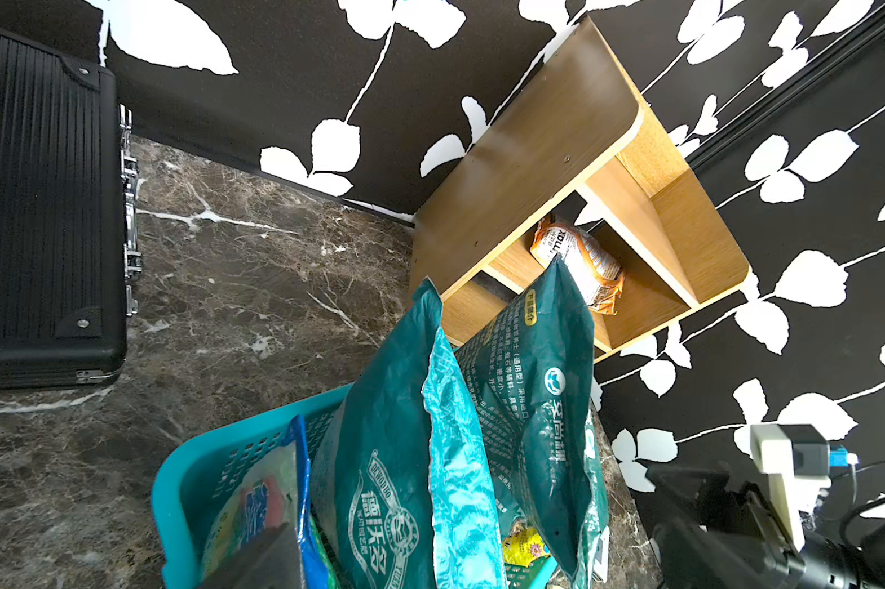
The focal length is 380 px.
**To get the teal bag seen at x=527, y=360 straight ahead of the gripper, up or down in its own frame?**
down

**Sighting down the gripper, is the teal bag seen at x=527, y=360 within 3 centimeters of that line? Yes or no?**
no

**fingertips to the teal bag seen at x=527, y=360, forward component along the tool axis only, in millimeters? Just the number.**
172

